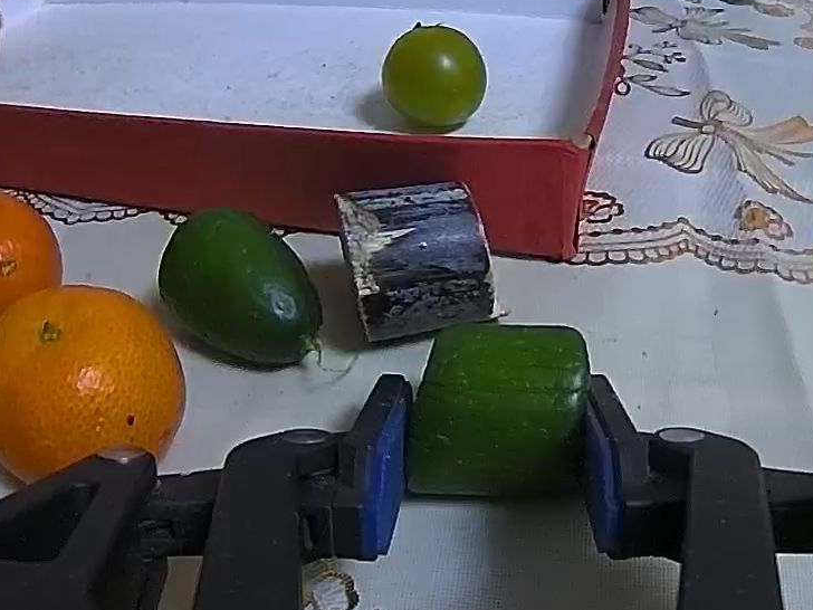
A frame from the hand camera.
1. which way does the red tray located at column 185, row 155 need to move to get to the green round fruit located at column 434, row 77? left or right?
right
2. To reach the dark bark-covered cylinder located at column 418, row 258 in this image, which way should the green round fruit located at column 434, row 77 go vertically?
down
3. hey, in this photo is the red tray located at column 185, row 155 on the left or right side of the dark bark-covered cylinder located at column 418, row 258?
left
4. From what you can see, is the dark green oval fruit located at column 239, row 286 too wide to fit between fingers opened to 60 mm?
no
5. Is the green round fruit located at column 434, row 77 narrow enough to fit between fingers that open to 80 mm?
yes
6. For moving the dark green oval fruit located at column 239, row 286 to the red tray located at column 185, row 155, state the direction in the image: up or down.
up
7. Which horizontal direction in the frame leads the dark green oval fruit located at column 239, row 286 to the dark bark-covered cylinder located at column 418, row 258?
right
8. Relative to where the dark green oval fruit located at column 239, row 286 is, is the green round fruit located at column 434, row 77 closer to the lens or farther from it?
farther
